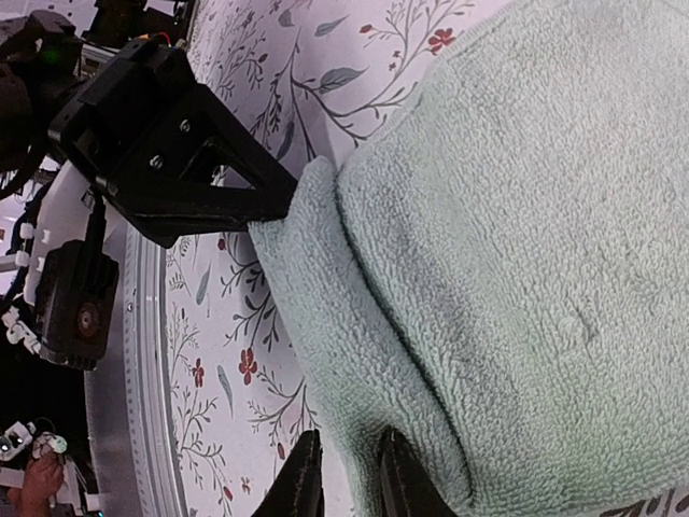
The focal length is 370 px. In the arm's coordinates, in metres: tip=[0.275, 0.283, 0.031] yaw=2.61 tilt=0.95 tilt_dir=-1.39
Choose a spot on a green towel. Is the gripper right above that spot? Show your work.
Green towel: pixel (479, 282)
Spot straight below the gripper: (370, 437)
Offset right in the image ≈ 0.032 m
Offset up in the image ≈ 0.043 m
Image right, in the arm's axes = (cos(yaw), sin(yaw)) = (cos(2.61), sin(2.61)) = (-0.862, 0.507)
Image up, in the arm's axes = (-sin(yaw), cos(yaw)) = (-0.507, -0.862)
Move = offset right · image right + offset up · image up = 0.032 · (-0.862, 0.507) + 0.043 · (-0.507, -0.862) = (-0.049, -0.021) m
Target = tip + move = (0.275, 0.283) + (-0.049, -0.021) = (0.226, 0.262) m
Length of the move = √((-0.049)² + (-0.021)²) = 0.053 m
Lined up (within 0.02 m)? 0.053 ≥ 0.02, so no
